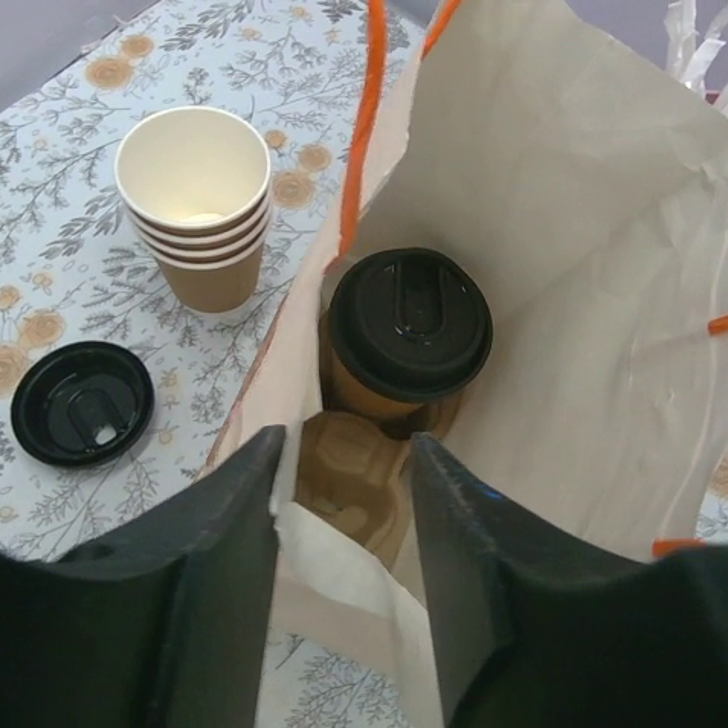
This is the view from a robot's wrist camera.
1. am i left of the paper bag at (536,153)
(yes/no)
yes
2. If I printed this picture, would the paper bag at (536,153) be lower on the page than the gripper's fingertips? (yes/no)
no
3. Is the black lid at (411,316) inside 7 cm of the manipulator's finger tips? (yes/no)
no
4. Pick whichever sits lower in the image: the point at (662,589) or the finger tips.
the point at (662,589)
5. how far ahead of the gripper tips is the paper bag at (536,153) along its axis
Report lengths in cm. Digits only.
14.9
